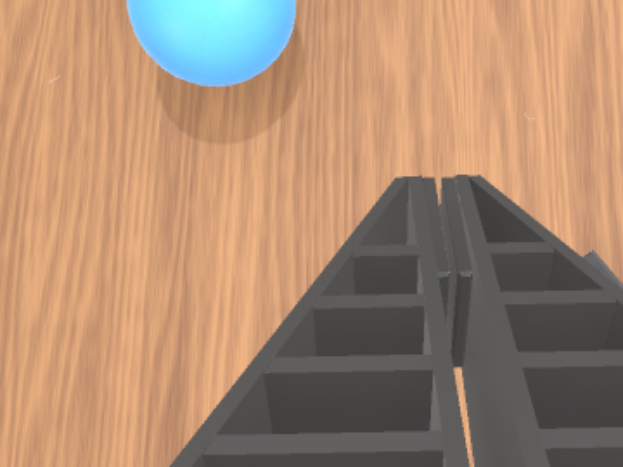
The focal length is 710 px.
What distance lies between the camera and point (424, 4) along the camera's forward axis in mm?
212

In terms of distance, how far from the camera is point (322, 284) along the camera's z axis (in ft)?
0.26

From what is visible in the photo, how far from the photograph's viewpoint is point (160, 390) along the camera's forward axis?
21.0cm

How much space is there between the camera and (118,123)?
0.23 metres

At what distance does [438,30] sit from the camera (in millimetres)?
210

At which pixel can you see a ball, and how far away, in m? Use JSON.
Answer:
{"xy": [211, 0], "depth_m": 0.177}
